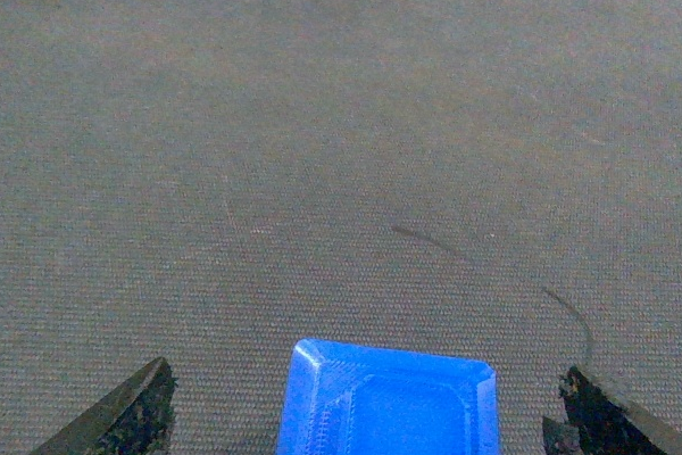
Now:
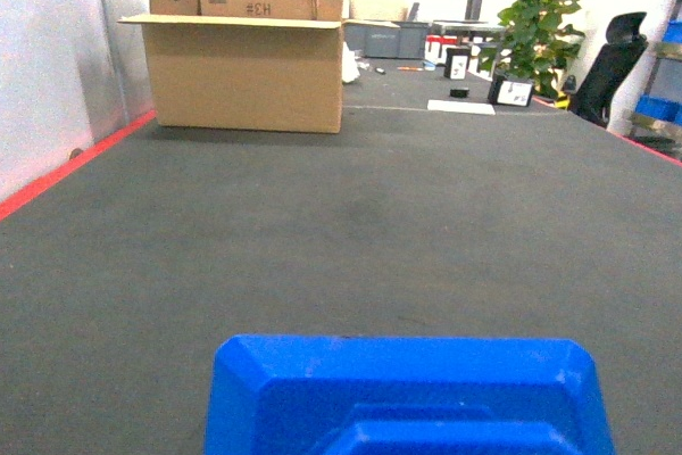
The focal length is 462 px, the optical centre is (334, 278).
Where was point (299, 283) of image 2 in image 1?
[169, 134]
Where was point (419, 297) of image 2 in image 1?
[431, 175]
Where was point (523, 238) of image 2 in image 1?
[648, 29]
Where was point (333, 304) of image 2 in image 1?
[232, 193]
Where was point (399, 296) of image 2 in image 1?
[385, 172]
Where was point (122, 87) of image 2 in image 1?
out of view
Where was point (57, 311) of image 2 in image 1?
out of view
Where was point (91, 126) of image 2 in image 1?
out of view
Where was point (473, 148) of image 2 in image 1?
out of view
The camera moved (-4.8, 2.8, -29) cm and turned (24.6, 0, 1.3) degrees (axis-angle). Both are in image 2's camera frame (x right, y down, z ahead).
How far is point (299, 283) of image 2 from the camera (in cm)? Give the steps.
In image 1: (169, 134)
Lens distortion: small
Corrected for the turn = (169, 134) rotated by (-24.6, 0, -1.3) degrees = (174, 341)
Disparity in x = 174 - 299 = -125 px
Pixels from centre = 174 - 334 = -160 px
Depth = (focal length * move right - pixels from centre * move ahead) / disparity = (462 * (-4.8) - (-160) * (-29)) / (-125) = (-2217.6 - 4640) / (-125) = -6857.6 / (-125) = 54.9 cm
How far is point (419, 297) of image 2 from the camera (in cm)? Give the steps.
In image 1: (431, 175)
Lens distortion: small
Corrected for the turn = (431, 175) rotated by (-24.6, 0, -1.3) degrees = (431, 374)
Disparity in y = 374 - 297 = 77 px
Pixels from centre = 374 - 278 = 96 px
Depth = (focal length * move down - pixels from centre * move ahead) / disparity = (462 * 2.8 - 96 * (-29)) / 77 = (1293.6 - (-2784)) / 77 = 4077.6 / 77 = 53.0 cm
